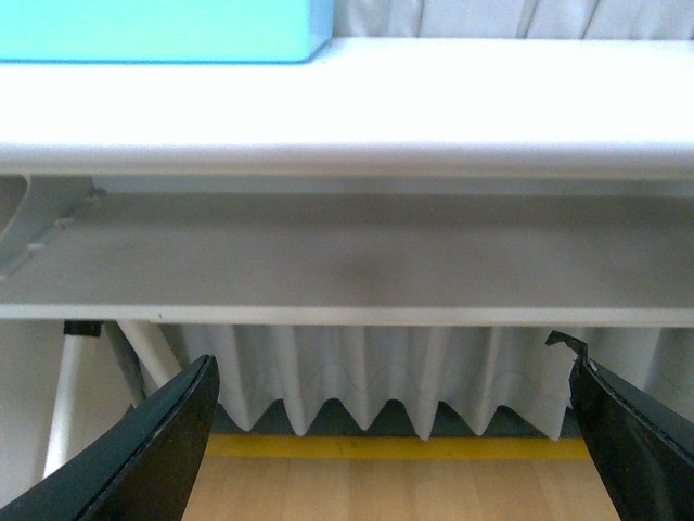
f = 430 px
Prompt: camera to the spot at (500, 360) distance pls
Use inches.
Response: 31.3 inches, roughly.

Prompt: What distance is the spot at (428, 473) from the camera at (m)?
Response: Roughly 0.810 metres.

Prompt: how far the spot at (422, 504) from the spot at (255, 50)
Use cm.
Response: About 76.9 centimetres apart.

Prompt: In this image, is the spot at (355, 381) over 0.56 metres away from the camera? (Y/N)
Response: Y

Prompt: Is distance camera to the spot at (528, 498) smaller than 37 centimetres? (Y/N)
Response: N

